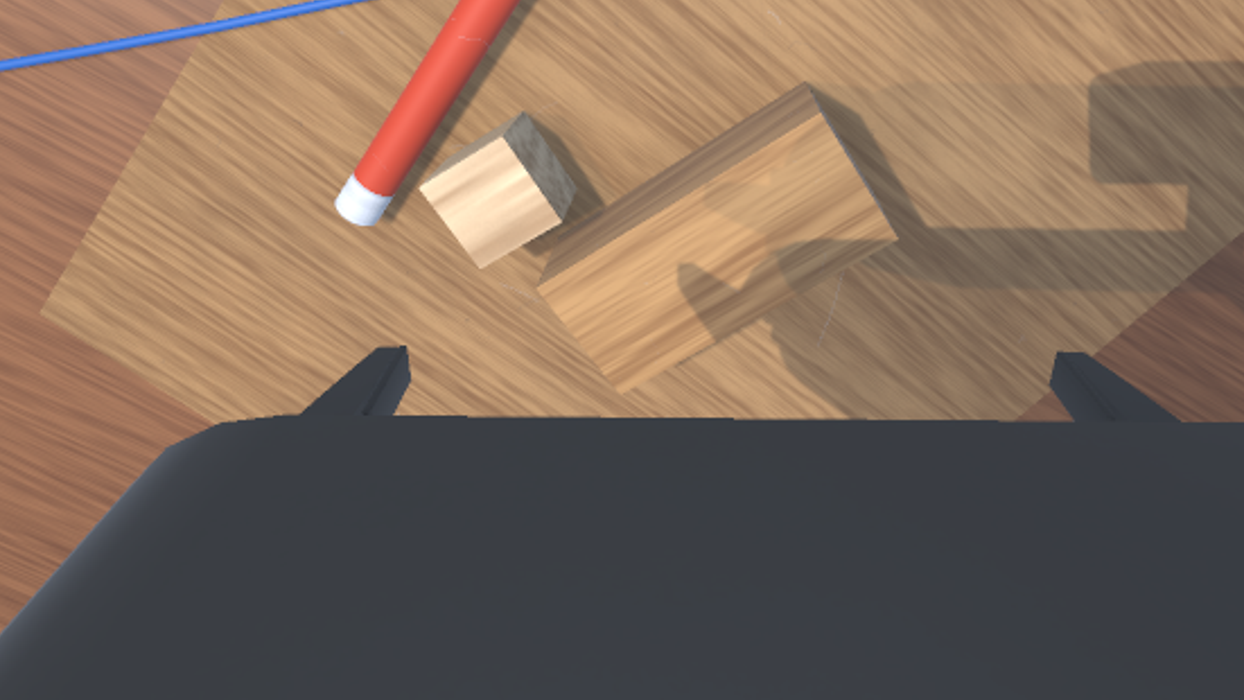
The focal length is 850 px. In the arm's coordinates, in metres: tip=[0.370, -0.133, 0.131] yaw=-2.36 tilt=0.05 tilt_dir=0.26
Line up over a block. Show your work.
Block: pixel (714, 242)
Where the gripper would land: (721, 129)
Error right in the picture ≈ -0.001 m
Error up in the picture ≈ -0.023 m
Picture right, in the arm's axes = (cos(yaw), sin(yaw)) = (cos(-2.36), sin(-2.36)) = (-0.710, -0.704)
Picture up, in the arm's axes = (-sin(yaw), cos(yaw)) = (0.704, -0.710)
Move = error right * picture right + error up * picture up = -0.001 * (-0.710, -0.704) + (-0.023) * (0.704, -0.710) = (-0.015, 0.017) m
Goal = tip + move = (0.370, -0.133) + (-0.015, 0.017) = (0.355, -0.116) m
Length of the move = sqrt((-0.015)^2 + 0.017^2) = 0.023 m
Already lined up (within 0.02 m)? 0.023 >= 0.02, so no
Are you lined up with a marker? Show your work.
Marker: pixel (459, 48)
Where the gripper would land: (721, 129)
Error right in the picture ≈ -0.081 m
Error up in the picture ≈ 0.028 m
Picture right, in the arm's axes = (cos(yaw), sin(yaw)) = (cos(-2.36), sin(-2.36)) = (-0.710, -0.704)
Picture up, in the arm's axes = (-sin(yaw), cos(yaw)) = (0.704, -0.710)
Move = error right * picture right + error up * picture up = -0.081 * (-0.710, -0.704) + 0.028 * (0.704, -0.710) = (0.077, 0.037) m
Goal = tip + move = (0.370, -0.133) + (0.077, 0.037) = (0.447, -0.096) m
Length of the move = sqrt(0.077^2 + 0.037^2) = 0.085 m
Lined up (within 0.02 m)? 0.085 >= 0.02, so no
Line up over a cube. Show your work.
Cube: pixel (500, 190)
Where the gripper would land: (721, 129)
Error right in the picture ≈ -0.067 m
Error up in the picture ≈ -0.012 m
Picture right, in the arm's axes = (cos(yaw), sin(yaw)) = (cos(-2.36), sin(-2.36)) = (-0.710, -0.704)
Picture up, in the arm's axes = (-sin(yaw), cos(yaw)) = (0.704, -0.710)
Move = error right * picture right + error up * picture up = -0.067 * (-0.710, -0.704) + (-0.012) * (0.704, -0.710) = (0.039, 0.056) m
Goal = tip + move = (0.370, -0.133) + (0.039, 0.056) = (0.409, -0.077) m
Length of the move = sqrt(0.039^2 + 0.056^2) = 0.068 m
Already lined up (within 0.02 m)? 0.068 >= 0.02, so no
